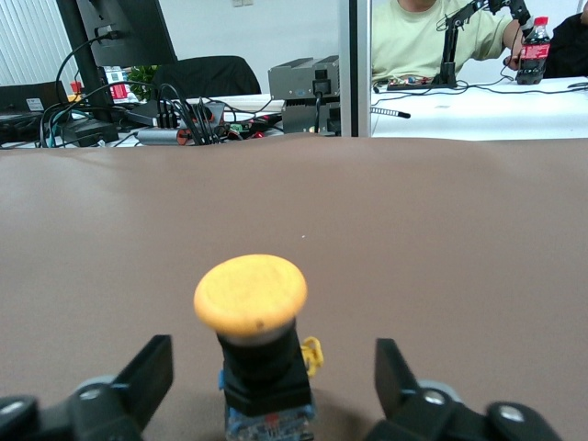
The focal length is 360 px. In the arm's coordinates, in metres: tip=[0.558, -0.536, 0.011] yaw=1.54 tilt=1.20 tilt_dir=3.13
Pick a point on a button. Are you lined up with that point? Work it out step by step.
Button: at (251, 293)
Spot straight below the gripper: (278, 384)
Error right in the picture ≈ 0.001 m
Error up in the picture ≈ -0.027 m, ignoring height (the point only appears above the landing spot because of the viewpoint)
Picture right, in the arm's axes = (cos(yaw), sin(yaw)) = (cos(1.54), sin(1.54)) = (0.031, 1.000)
Picture up, in the arm's axes = (-sin(yaw), cos(yaw)) = (-1.000, 0.031)
Move = error right × picture right + error up × picture up = 0.001 × (0.031, 1.000) + (-0.027) × (-1.000, 0.031) = (0.027, 0.000) m
New position = tip + move = (0.558, -0.536) + (0.027, 0.000) = (0.585, -0.536) m
Distance to move = √(0.027² + 0.000²) = 0.027 m
Lined up (within 0.02 m)? 0.027 ≥ 0.02, so no
